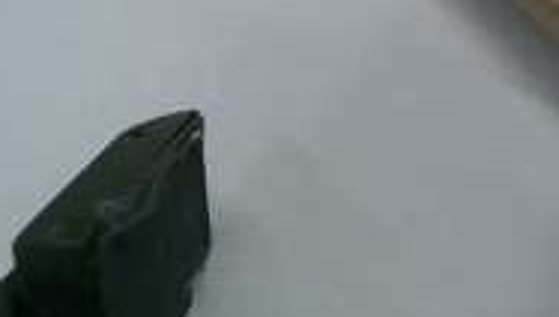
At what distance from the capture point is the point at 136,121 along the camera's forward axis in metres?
0.126

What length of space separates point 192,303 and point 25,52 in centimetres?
6.3

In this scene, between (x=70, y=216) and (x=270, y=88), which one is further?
(x=270, y=88)

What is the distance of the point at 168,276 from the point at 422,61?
2.65 inches

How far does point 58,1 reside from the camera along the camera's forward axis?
14.0 cm

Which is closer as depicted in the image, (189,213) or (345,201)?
(189,213)

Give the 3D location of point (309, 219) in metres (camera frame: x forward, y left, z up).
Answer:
(0.115, -0.006, -0.011)

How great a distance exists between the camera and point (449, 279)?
10.8 centimetres

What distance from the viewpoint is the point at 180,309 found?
0.287ft

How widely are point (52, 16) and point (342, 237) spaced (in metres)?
0.076

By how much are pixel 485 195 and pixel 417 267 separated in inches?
0.71

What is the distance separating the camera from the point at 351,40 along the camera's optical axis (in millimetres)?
128

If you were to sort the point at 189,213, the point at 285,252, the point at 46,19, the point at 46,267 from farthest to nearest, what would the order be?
the point at 46,19
the point at 285,252
the point at 189,213
the point at 46,267

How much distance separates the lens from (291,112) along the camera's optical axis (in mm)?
123

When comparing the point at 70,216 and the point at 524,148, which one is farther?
the point at 524,148

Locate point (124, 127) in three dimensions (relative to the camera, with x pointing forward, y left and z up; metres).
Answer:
(0.126, 0.028, 0.006)

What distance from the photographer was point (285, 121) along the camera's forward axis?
0.403ft

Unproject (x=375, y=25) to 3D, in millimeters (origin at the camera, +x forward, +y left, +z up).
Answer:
(129, -20, 27)

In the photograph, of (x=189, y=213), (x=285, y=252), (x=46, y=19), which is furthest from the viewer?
(x=46, y=19)

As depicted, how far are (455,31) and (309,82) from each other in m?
0.031

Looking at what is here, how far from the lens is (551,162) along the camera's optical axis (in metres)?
0.113

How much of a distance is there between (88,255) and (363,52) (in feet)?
0.249

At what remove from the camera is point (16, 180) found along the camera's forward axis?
12.5cm
